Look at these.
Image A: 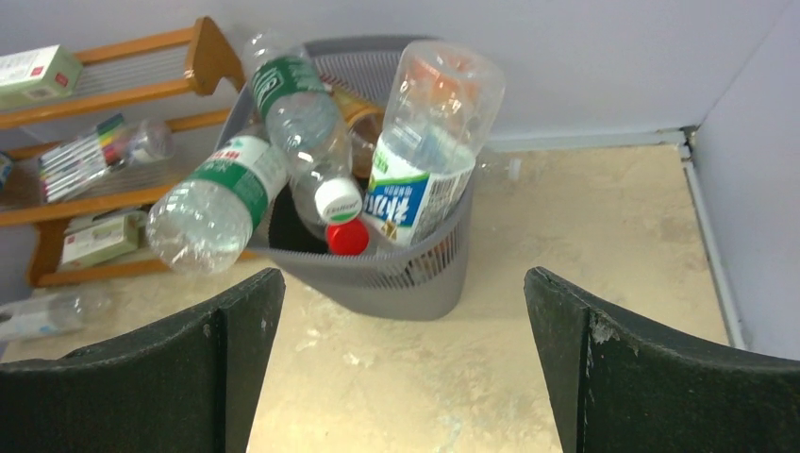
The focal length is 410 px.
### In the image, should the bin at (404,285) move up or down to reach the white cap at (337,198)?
Up

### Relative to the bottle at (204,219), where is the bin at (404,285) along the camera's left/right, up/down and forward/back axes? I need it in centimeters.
Right: 13.4cm; down: 6.0cm; forward: 12.2cm

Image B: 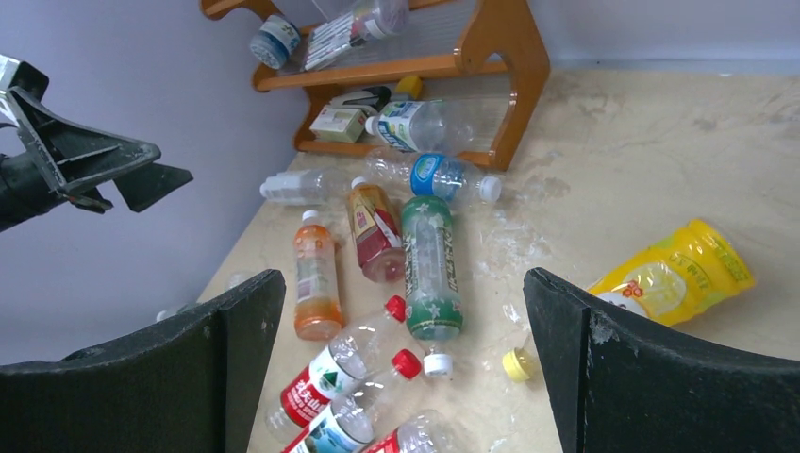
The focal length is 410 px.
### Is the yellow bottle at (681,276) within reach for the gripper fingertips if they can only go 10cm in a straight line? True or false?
False

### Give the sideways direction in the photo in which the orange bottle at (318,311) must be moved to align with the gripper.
Right

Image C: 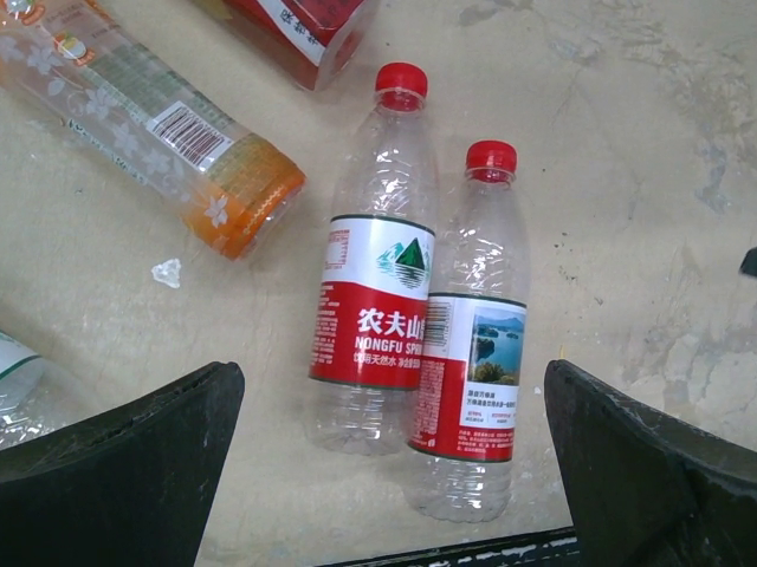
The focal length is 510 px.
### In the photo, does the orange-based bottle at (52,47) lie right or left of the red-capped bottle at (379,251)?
Left

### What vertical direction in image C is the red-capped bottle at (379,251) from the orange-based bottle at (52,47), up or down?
Down

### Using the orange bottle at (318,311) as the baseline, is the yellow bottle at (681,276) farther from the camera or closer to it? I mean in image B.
Closer

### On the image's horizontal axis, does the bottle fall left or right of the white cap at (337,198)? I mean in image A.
Left

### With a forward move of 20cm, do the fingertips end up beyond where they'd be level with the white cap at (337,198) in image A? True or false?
True

